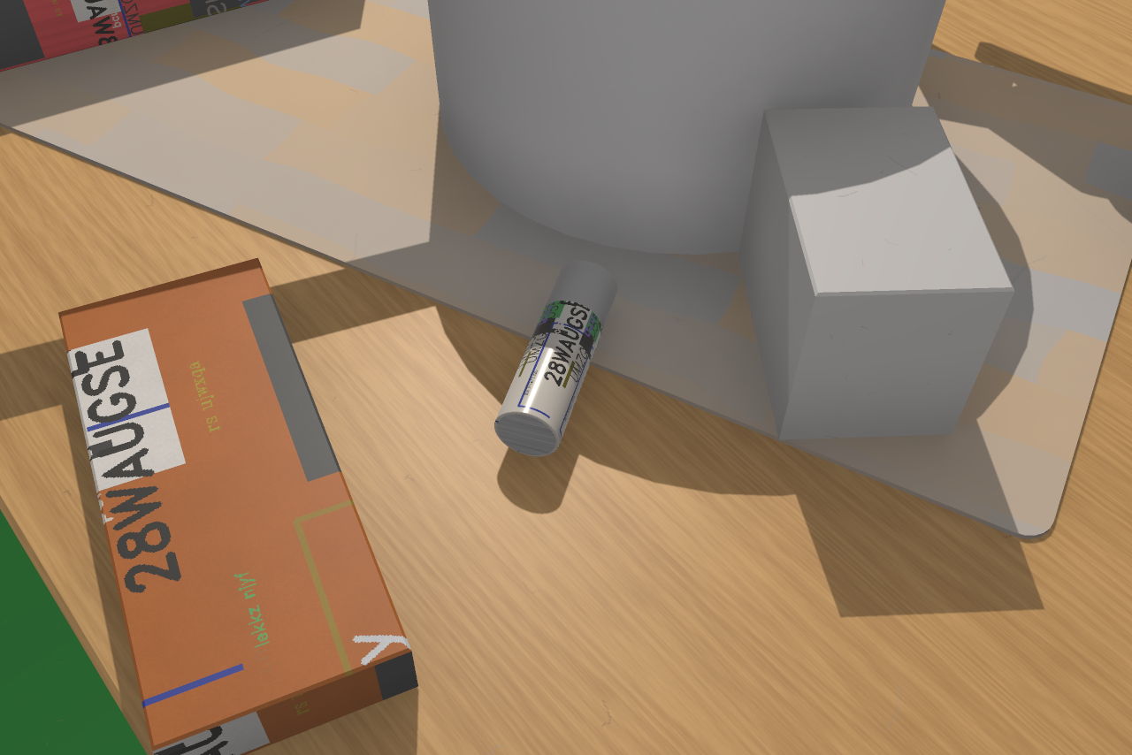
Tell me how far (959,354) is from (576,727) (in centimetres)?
15.4

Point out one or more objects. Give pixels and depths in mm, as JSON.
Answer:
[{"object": "box", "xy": [227, 519], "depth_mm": 314}]

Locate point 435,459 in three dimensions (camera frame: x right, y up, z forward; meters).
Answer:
(-0.041, -0.026, 0.356)

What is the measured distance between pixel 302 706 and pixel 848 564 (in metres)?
0.16

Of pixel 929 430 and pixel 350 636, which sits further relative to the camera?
pixel 929 430

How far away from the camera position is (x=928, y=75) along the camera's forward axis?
49.3 cm

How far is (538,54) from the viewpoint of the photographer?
1.209ft

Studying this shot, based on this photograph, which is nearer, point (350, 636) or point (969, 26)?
point (350, 636)

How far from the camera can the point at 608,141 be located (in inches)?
15.02

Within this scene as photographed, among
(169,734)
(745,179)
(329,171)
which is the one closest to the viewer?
(169,734)

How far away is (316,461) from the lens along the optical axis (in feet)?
1.07

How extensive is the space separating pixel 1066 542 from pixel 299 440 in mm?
231

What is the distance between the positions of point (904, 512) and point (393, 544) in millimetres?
155

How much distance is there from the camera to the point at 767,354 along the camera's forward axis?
372 mm

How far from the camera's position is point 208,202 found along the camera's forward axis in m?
0.43

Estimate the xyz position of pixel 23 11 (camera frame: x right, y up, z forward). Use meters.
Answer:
(-0.227, 0.153, 0.472)

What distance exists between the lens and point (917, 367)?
0.34m

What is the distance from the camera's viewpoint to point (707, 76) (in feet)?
1.17
